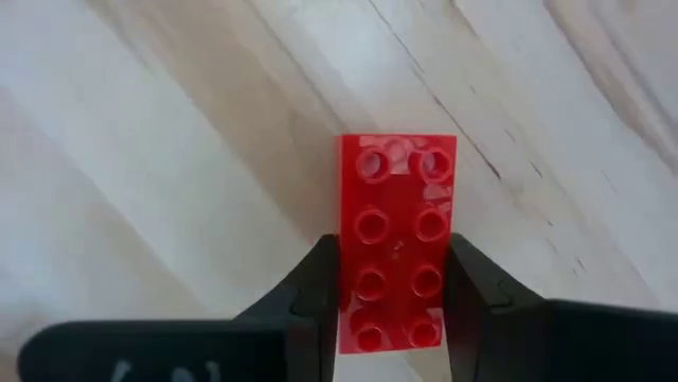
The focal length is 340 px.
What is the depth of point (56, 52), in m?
0.10
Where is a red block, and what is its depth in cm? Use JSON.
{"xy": [396, 173], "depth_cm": 8.9}
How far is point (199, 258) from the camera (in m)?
0.12
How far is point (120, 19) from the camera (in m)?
0.10
